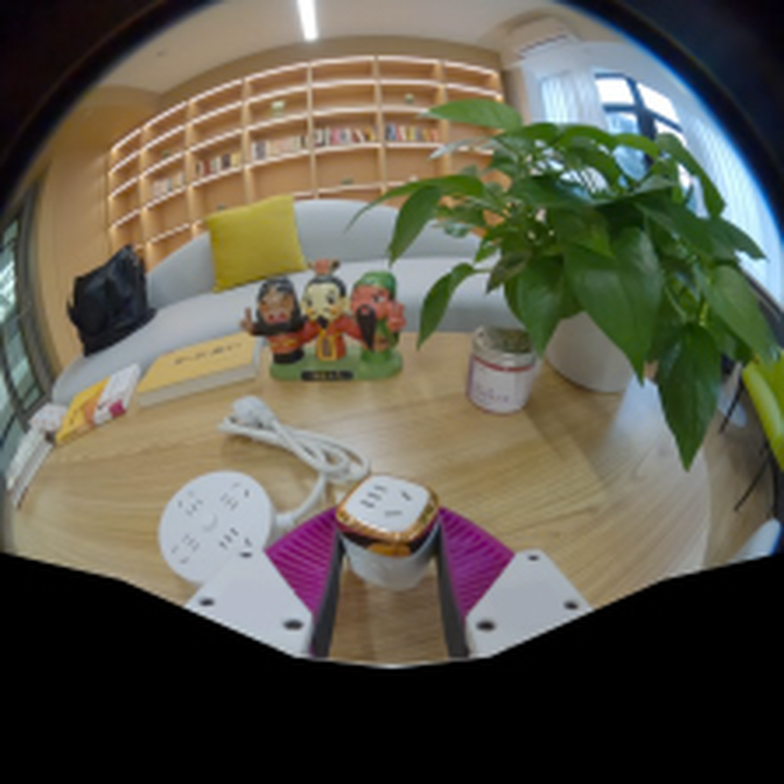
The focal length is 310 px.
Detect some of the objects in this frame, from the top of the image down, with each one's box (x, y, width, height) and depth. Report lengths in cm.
yellow pillow: [206, 196, 102, 94]; 101.2 cm
light gray sofa: [52, 200, 462, 206]; 104.0 cm
colorful cartoon figurine: [301, 259, 70, 101]; 33.6 cm
colorful cartoon figurine: [350, 270, 56, 94]; 33.0 cm
colorful cartoon figurine: [242, 276, 62, 88]; 34.3 cm
glass jar: [466, 326, 70, 87]; 27.0 cm
yellow book: [136, 332, 123, 74]; 38.2 cm
round white power strip: [158, 472, 118, 112]; 17.5 cm

